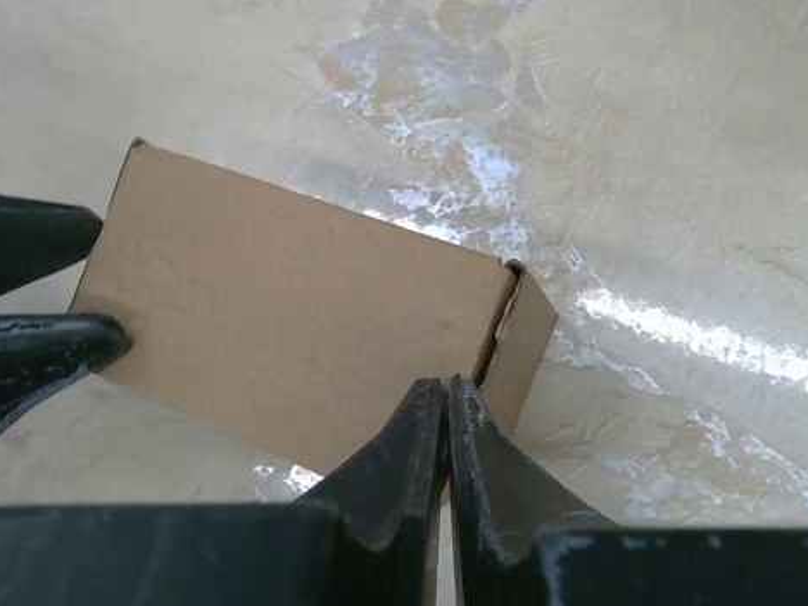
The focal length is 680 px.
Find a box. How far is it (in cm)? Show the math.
Pixel: (284, 315)
Edge pixels: (269, 450), (347, 210)
Size in the image = √((347 − 269)² + (450 − 210)²) = 252 px
Physical size ≈ 6.0 cm
Distance = focal length × physical size ÷ size in the image = 680 × 6.0 ÷ 252 = 16.2 cm
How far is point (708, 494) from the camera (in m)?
0.230
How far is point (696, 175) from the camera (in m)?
0.245
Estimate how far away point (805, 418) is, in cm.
22.6
